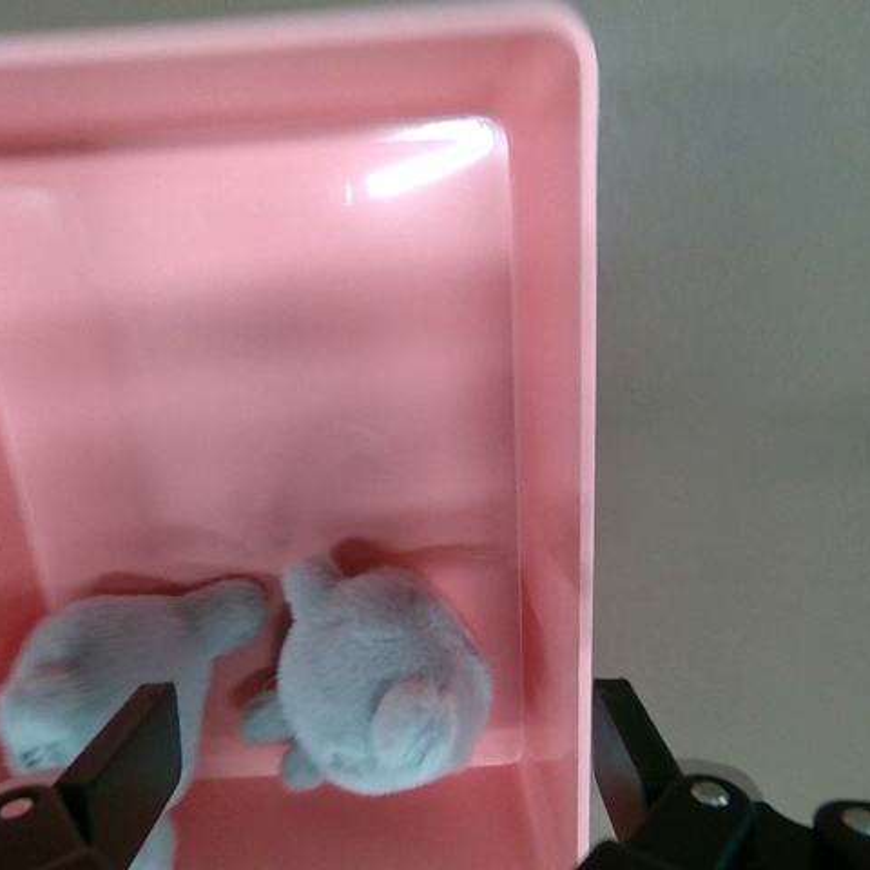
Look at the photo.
Operator: In this image, is the plush toy at (381, 696) narrower than 4.1 cm?
Robot: no
Operator: Checking: how far is the pink bin at (216, 298) from my camera right now? Use a full sentence.
Robot: The pink bin at (216, 298) appears at a camera distance of 28.1 cm.
Operator: Estimate depth: the plush toy at (381, 696). Use a full sentence.
Robot: From the viewpoint of this photo, the plush toy at (381, 696) is 26.4 cm away.
